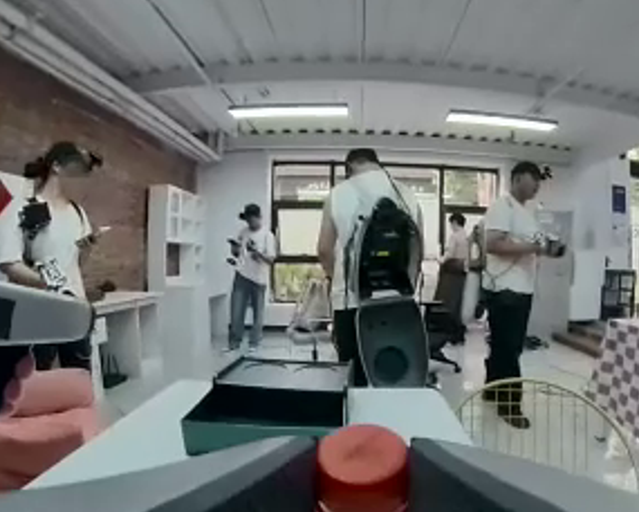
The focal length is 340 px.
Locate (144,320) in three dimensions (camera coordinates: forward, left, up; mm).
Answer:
(3108, 1691, -589)

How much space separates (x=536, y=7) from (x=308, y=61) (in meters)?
2.001

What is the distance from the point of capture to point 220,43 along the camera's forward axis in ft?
9.135

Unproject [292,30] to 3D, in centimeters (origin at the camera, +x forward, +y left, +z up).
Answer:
(258.2, 26.2, 186.5)

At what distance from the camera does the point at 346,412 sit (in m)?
0.524

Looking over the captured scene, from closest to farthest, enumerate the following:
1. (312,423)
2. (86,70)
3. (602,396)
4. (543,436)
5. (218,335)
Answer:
(312,423), (602,396), (543,436), (86,70), (218,335)

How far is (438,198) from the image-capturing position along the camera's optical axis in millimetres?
4788

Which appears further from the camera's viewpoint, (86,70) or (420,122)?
(420,122)

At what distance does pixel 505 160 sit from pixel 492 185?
1.438ft

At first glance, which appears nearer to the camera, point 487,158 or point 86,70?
point 86,70

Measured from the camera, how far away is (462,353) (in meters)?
3.683

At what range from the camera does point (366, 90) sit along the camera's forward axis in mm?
3600

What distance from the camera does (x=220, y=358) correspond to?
3.573 m

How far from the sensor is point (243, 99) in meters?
3.944

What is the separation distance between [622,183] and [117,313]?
6.766 meters

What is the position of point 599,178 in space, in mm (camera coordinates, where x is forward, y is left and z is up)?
(4093, -4195, 1270)

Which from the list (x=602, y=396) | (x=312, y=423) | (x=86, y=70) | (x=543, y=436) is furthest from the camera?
(x=86, y=70)

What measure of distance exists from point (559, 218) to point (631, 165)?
5.812ft

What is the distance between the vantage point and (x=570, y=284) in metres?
4.044

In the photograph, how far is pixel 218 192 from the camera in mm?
5118

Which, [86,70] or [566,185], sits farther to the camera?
[566,185]

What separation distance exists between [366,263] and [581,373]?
290.7 centimetres

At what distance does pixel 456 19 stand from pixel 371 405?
277.7 cm
